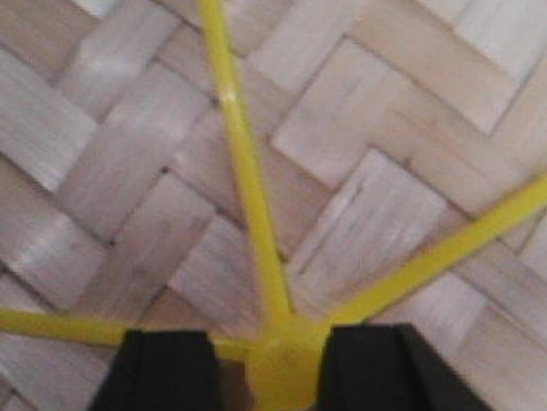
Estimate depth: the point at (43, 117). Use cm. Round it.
15
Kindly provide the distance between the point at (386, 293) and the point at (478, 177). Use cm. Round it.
3
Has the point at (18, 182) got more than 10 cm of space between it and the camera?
Yes.
